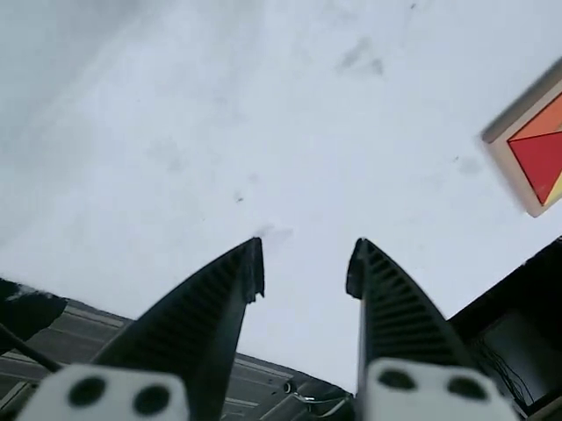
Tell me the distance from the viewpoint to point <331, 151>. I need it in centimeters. Approximately 22.7 cm.
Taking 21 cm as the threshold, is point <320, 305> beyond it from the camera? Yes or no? Yes.
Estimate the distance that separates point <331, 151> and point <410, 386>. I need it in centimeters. Somewhere around 16.6 cm.
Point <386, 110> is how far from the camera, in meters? Approximately 0.226 m.
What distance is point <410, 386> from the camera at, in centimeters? Depth: 7.5 cm.
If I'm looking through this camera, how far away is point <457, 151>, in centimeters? About 26.5 cm from the camera.
